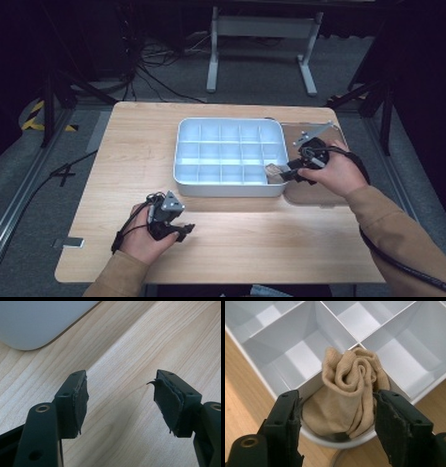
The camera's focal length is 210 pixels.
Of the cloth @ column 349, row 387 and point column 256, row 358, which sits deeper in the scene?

Point column 256, row 358

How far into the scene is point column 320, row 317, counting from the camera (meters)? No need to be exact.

0.21m

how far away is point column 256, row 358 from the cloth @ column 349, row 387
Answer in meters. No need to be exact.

0.10m

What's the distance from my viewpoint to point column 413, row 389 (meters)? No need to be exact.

0.22m

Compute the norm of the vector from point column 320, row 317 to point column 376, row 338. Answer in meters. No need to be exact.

0.06m

